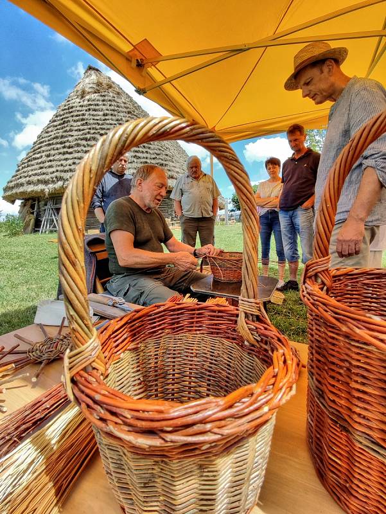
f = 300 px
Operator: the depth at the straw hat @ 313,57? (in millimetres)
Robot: It's 1304 mm away.
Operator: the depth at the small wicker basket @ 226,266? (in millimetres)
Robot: It's 1574 mm away.
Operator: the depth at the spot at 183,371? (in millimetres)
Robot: It's 779 mm away.
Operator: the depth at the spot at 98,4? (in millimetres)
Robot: It's 1665 mm away.
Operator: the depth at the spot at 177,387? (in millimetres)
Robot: It's 787 mm away.
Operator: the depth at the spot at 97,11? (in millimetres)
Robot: It's 1716 mm away.
